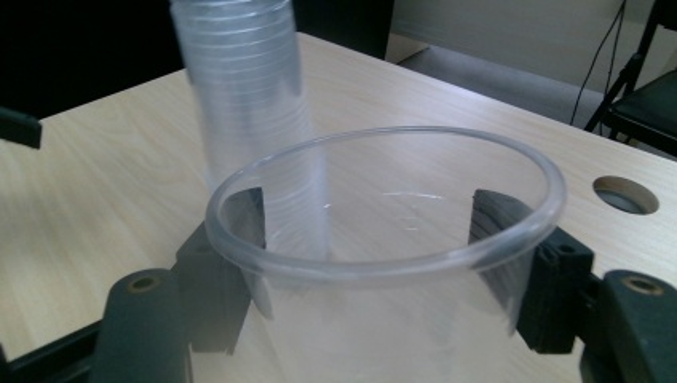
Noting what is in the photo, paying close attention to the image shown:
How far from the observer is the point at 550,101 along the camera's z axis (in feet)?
5.320

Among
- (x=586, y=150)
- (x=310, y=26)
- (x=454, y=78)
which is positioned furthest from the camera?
(x=454, y=78)

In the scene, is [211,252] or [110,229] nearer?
[211,252]

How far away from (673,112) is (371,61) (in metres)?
0.838

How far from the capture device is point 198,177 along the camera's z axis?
33.8cm

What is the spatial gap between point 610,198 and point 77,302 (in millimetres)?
457

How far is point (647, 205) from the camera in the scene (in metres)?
0.313

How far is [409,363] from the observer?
0.068 m

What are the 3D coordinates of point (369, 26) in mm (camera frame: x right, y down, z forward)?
(116, -605, 1270)

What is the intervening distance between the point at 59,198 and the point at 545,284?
1.287 feet

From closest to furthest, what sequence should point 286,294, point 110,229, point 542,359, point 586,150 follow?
point 286,294, point 542,359, point 110,229, point 586,150

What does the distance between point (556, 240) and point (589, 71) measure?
1.550m

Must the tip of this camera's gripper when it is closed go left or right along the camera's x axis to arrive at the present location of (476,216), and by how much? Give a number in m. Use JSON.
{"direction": "right", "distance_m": 0.039}

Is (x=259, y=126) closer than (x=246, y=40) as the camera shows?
No

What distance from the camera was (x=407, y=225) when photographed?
0.155 metres

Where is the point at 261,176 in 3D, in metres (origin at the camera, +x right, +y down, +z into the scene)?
(-0.025, -0.005, 0.113)

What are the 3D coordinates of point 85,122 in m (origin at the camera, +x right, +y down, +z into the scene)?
(-0.309, -0.084, 0.421)

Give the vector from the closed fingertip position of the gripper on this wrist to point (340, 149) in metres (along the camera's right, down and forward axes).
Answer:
(-0.008, -0.024, 0.029)

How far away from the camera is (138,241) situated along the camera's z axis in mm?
281

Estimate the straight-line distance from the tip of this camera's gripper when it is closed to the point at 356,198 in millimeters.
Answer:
41

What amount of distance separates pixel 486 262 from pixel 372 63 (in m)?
0.508

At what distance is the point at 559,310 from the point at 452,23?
173.6cm

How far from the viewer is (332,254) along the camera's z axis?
0.525 ft

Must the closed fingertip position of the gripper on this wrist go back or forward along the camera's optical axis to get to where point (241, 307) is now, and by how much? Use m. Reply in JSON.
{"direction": "back", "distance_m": 0.032}

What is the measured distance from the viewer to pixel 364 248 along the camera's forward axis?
162 millimetres

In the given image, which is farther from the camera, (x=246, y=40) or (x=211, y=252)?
(x=246, y=40)

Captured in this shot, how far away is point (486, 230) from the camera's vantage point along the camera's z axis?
11.4 centimetres
